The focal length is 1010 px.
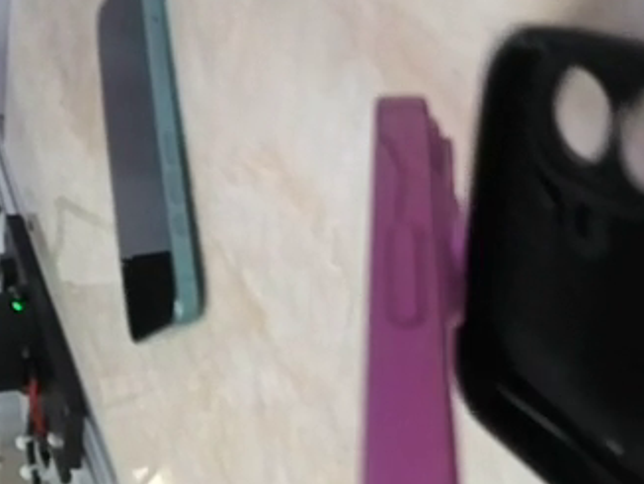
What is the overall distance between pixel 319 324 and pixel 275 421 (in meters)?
0.048

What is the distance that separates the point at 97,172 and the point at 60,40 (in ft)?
0.334

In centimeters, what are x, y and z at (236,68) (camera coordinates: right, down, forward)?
(-2.7, -5.4, 31.3)

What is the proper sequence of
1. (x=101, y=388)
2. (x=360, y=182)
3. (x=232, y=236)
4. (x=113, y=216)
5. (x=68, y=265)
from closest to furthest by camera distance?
(x=360, y=182) → (x=232, y=236) → (x=113, y=216) → (x=101, y=388) → (x=68, y=265)

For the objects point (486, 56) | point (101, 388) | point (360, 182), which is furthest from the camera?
point (101, 388)

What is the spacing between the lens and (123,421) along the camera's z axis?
47.5 cm

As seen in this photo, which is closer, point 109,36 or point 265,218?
point 265,218

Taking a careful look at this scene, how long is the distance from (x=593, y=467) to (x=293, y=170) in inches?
5.42

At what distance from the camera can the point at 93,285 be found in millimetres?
506

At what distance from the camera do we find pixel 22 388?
0.615 m

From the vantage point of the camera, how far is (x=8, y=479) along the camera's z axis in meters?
0.833

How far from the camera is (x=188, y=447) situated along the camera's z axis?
0.389 m

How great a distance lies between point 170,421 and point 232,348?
0.085 metres

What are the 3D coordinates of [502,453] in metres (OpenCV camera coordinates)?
(0.037, 0.043, 0.202)

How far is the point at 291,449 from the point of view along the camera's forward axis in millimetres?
298

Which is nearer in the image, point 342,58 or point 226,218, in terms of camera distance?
point 342,58

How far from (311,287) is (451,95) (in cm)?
8.6

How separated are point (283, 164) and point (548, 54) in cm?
12.4

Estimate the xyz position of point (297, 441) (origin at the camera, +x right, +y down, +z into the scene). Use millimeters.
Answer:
(-7, 59, 295)

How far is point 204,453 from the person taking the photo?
371 mm

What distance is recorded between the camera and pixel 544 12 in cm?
17.9

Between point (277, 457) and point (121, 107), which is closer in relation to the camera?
point (277, 457)

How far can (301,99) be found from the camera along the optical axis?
27.3 centimetres
